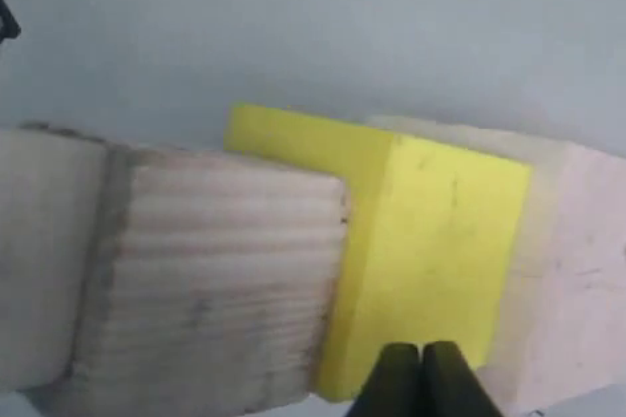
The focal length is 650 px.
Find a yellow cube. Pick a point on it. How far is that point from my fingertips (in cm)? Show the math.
Where the fingertips would meet: pixel (420, 392), depth ≈ 12.0 cm
Yellow cube: pixel (436, 207), depth ≈ 15.5 cm
Ahead = object depth − fingertip depth = 15.5 − 12.0 = 3.5 cm
Right of the fingertips ≈ 0.4 cm
Down from the fingertips ≈ -3.4 cm
Total distance = √(ahead² + right² + down²) = √(3.5² + 0.4² + (-3.4)²) = 4.9 cm
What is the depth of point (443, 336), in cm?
16.7
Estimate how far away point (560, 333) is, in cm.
19.5
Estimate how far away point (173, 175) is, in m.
0.11
